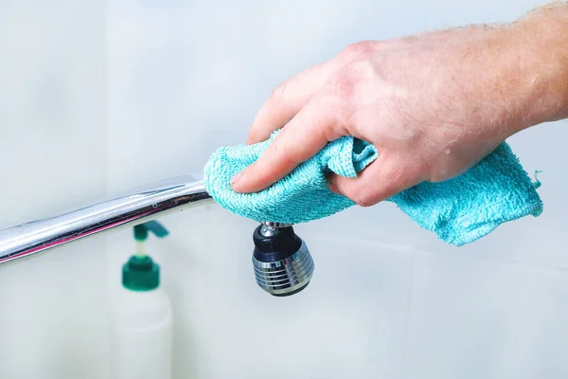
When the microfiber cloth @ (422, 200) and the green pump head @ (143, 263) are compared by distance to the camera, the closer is the microfiber cloth.
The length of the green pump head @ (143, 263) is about 3.2 inches.
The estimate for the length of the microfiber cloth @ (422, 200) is 9.2 inches.
